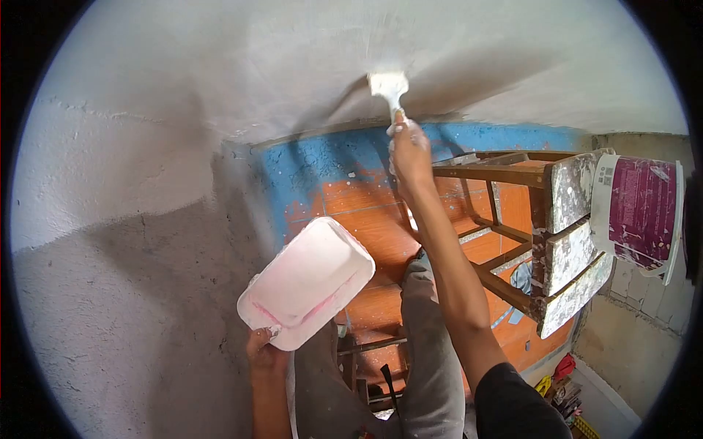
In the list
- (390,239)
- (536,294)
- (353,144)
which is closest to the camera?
(536,294)

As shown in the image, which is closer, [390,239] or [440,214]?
[440,214]

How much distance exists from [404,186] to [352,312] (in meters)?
0.822

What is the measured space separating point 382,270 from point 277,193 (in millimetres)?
553

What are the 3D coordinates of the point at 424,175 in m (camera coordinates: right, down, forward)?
(0.092, -0.071, 0.290)

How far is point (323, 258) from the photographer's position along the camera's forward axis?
34.2cm

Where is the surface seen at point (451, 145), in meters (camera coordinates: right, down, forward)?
(0.413, -0.361, 0.876)

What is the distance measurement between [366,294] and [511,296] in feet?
2.274

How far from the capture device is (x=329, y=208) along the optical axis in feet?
2.909

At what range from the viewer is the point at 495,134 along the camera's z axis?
2.863 ft

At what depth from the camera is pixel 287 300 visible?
0.345 meters

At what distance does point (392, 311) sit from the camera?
1.016 meters

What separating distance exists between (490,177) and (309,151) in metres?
0.677

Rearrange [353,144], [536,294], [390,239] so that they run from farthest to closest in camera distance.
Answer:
[390,239], [353,144], [536,294]

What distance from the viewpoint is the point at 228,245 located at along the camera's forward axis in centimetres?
51.3

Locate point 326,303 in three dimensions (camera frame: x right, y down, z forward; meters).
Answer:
(-0.046, 0.117, 0.330)

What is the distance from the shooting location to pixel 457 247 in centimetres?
29.5

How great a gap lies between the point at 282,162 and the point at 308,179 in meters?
0.127

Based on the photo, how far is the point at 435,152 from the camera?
0.887 meters

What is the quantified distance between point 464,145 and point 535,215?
0.741 m

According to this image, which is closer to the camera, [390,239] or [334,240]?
[334,240]

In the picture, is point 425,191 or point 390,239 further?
point 390,239

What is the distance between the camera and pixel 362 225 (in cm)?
91.6
